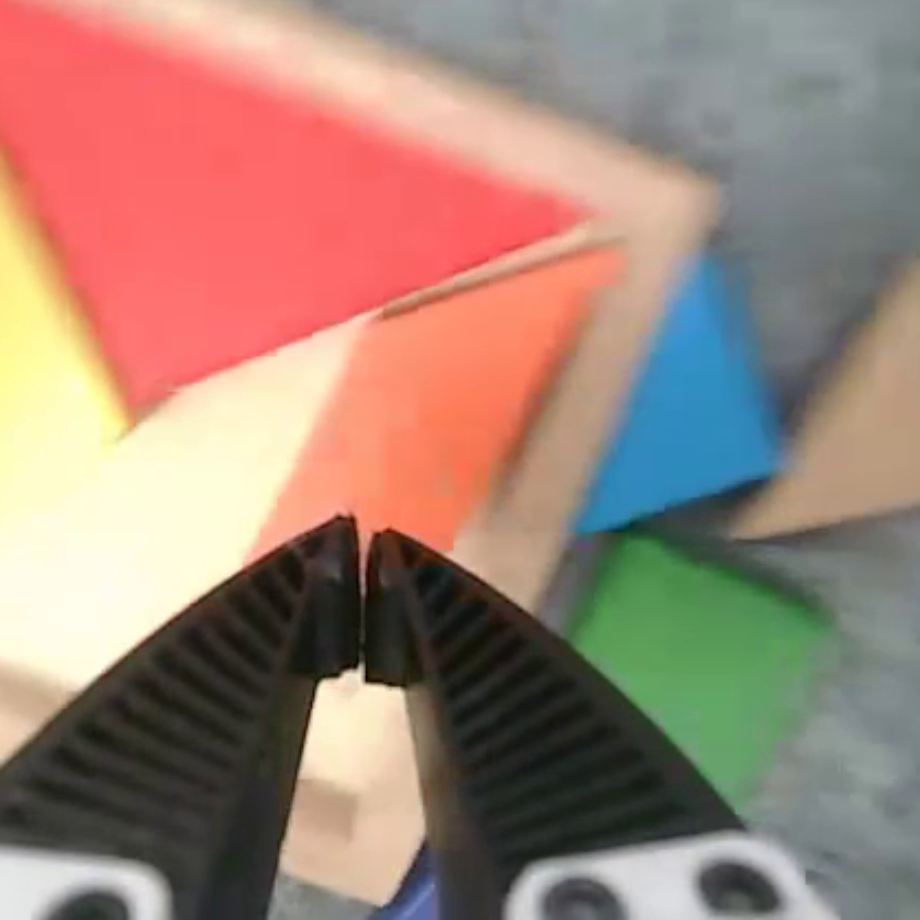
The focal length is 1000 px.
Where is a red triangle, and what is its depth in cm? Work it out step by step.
Pixel: (225, 216)
Edge pixels: (117, 378), (243, 70)
Size in the image = sqrt((243 - 117)^2 + (378 - 70)^2) = 333 px
Actual size ≈ 4.6 cm
Depth = focal length * actual size / size in the image = 1000 * 4.6 / 333 = 13.8 cm
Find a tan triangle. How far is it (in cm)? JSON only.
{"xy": [885, 434], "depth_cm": 14.1}
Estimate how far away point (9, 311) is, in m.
0.139
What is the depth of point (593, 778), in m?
0.085
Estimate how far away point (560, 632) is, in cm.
15.7
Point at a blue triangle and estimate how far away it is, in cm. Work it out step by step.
Pixel: (698, 436)
Edge pixels: (632, 389), (780, 453)
Size in the image = sqrt((780 - 632)^2 + (453 - 389)^2) = 161 px
Actual size ≈ 2.3 cm
Depth = focal length * actual size / size in the image = 1000 * 2.3 / 161 = 14.3 cm
